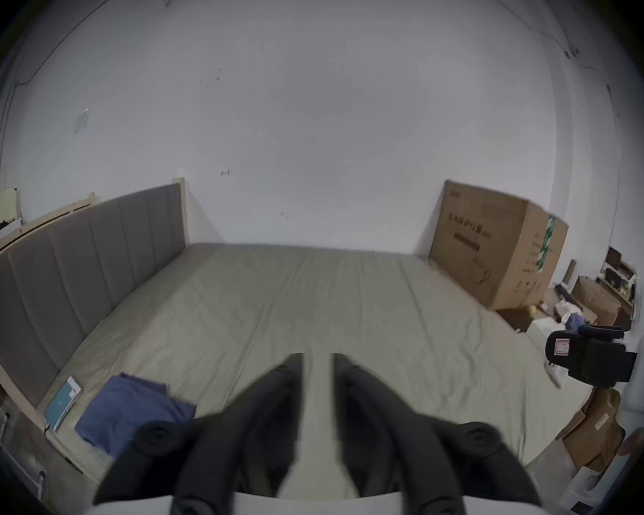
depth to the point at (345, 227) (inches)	45
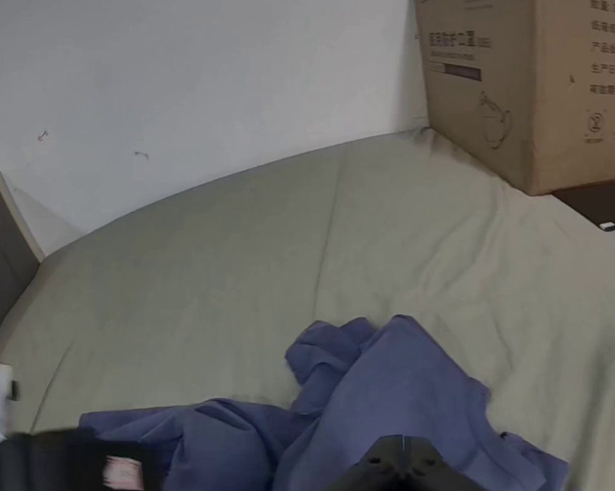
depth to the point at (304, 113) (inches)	42
